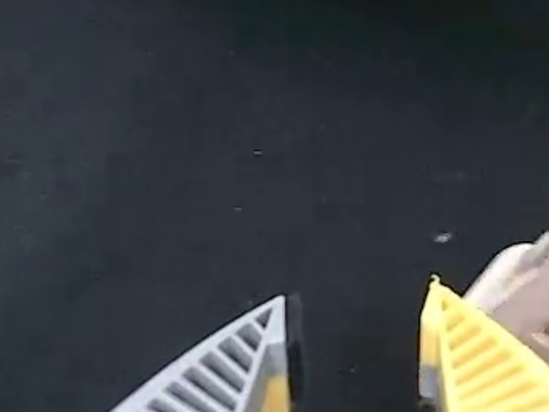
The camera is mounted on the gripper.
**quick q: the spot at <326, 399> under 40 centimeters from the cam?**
Yes.

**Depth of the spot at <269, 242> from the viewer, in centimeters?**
Depth: 25.9 centimeters.

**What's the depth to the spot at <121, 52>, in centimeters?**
The spot at <121, 52> sits about 29.7 centimeters away.

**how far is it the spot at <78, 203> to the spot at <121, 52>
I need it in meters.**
Roughly 0.071 meters in a straight line.

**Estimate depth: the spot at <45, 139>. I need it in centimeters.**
Around 27.2 centimeters.

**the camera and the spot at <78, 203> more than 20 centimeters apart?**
Yes.

